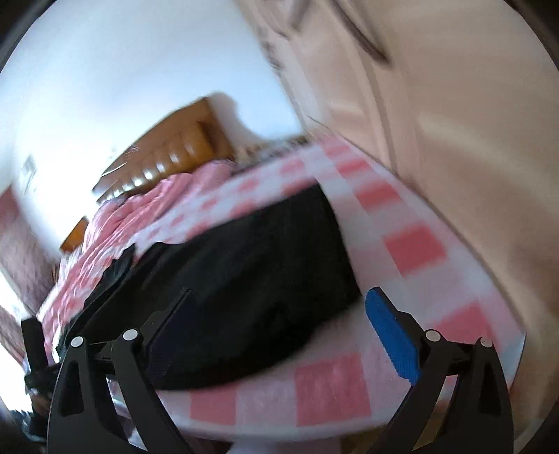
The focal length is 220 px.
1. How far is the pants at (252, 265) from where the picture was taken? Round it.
around 0.25 meters
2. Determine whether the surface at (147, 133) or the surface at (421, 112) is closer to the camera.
the surface at (421, 112)
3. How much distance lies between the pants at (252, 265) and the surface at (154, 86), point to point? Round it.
around 2.10 meters
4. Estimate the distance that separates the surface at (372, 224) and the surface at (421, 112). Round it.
around 0.15 meters
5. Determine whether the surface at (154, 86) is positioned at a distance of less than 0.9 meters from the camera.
nope
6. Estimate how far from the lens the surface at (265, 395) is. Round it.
around 0.15 meters
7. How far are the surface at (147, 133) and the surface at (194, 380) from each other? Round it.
around 2.11 meters
